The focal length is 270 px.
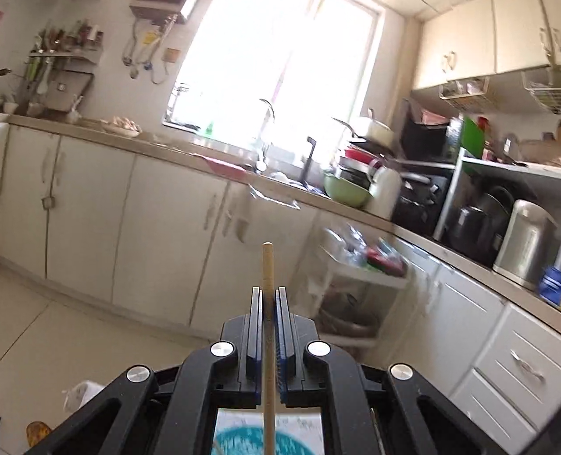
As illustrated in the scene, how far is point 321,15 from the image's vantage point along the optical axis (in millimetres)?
1391

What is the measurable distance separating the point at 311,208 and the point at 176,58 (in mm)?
1161

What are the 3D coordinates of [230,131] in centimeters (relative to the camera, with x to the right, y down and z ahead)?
(-28.5, -55.5, 146.3)

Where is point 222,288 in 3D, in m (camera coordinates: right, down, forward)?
(-0.238, 0.253, 1.072)

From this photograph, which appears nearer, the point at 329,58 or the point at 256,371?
the point at 256,371

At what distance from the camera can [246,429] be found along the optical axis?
0.22 meters

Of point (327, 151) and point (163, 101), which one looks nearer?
point (163, 101)

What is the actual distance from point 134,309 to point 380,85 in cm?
190.8

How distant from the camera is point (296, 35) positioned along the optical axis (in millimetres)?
1398

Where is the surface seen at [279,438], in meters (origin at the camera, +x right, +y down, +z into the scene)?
(0.003, 0.228, 0.226)

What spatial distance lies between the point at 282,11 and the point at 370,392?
6.316ft

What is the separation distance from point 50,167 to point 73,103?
21.19 inches

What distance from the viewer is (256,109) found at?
4.816 ft

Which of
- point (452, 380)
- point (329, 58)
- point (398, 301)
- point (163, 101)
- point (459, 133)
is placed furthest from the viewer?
point (329, 58)

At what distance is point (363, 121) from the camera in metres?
1.38

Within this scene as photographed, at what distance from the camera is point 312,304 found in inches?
36.42

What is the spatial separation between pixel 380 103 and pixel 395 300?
124.4 centimetres

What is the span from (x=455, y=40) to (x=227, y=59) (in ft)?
4.60

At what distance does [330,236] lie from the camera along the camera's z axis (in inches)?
37.39

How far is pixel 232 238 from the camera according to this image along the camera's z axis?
3.365 ft

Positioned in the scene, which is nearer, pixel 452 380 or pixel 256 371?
pixel 256 371

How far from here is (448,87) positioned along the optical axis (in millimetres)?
1162

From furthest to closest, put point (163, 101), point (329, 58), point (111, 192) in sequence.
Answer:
point (329, 58)
point (163, 101)
point (111, 192)
